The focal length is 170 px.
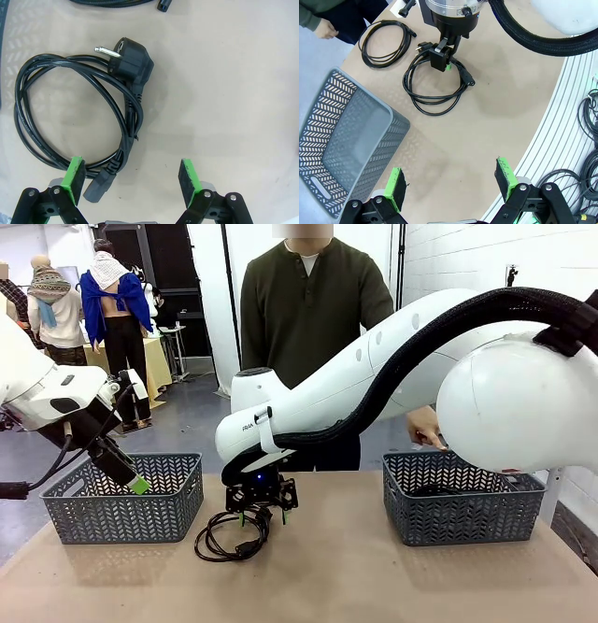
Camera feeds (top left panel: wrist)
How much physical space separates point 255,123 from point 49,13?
0.960 ft

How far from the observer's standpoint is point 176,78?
0.575ft

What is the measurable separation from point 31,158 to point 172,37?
0.838 feet

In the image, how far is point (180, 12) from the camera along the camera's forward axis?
0.15 meters

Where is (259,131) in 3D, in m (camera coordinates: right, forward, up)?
(0.146, 0.192, -0.021)

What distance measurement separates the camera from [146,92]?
180 mm

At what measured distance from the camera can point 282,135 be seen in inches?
7.70

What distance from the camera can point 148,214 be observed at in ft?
0.76

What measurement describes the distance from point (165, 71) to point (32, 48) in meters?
0.17

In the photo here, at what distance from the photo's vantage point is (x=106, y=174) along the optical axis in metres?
0.18

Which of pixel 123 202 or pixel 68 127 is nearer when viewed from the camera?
pixel 68 127

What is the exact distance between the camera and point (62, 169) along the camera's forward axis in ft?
0.68

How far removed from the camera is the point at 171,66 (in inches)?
6.75

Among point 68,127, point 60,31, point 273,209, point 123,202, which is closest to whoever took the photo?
point 60,31

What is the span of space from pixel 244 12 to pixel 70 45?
0.20 metres

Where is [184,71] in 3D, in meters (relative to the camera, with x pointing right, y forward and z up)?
(0.036, 0.173, 0.046)

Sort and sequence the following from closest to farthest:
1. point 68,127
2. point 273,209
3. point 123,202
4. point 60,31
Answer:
point 60,31 → point 68,127 → point 123,202 → point 273,209

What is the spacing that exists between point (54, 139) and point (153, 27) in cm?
18.3

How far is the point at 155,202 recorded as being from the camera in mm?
224

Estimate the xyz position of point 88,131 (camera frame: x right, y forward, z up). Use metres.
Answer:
(-0.074, 0.193, -0.019)

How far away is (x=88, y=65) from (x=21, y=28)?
0.429 feet

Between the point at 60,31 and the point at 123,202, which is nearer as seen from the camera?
the point at 60,31

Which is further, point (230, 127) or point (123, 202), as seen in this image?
point (123, 202)
